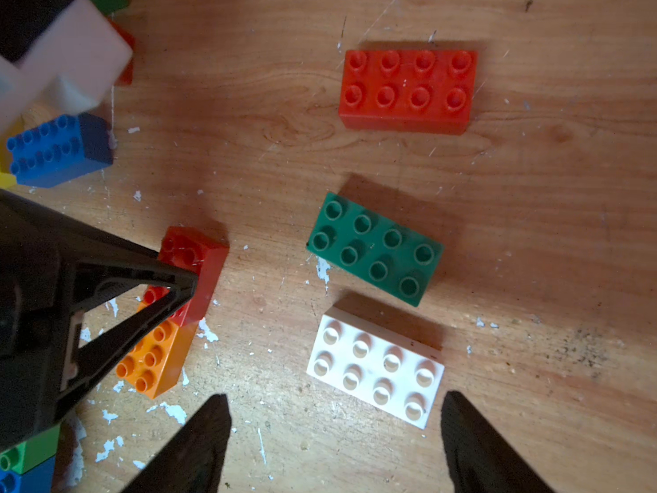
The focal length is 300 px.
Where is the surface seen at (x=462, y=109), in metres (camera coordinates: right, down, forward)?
(0.063, -0.060, 0.137)

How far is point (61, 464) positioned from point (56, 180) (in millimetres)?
202

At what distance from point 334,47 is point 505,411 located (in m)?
0.207

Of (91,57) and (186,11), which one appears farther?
(186,11)

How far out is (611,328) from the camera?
13.8cm

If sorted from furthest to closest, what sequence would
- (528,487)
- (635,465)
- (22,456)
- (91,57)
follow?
(22,456) > (635,465) > (91,57) > (528,487)

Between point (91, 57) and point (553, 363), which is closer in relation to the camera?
point (91, 57)

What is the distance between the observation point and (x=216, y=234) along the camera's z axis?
0.197 m

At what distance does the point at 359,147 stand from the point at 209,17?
0.434ft

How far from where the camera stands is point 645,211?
13.3 centimetres

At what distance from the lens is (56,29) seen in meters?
0.093

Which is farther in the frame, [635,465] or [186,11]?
[186,11]

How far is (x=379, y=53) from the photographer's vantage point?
0.479ft

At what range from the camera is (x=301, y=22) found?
0.178 meters

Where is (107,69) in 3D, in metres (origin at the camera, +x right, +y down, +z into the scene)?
(-0.078, -0.059, 0.107)

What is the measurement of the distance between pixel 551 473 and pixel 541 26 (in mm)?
207

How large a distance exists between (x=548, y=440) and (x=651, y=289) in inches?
3.25

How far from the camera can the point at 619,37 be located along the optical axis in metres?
0.135

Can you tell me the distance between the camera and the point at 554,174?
0.143 meters

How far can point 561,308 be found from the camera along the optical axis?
14.4 centimetres

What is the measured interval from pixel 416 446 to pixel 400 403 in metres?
0.037

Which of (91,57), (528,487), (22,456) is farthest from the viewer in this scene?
(22,456)

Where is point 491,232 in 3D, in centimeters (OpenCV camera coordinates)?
(8.4, -0.7, 15.2)
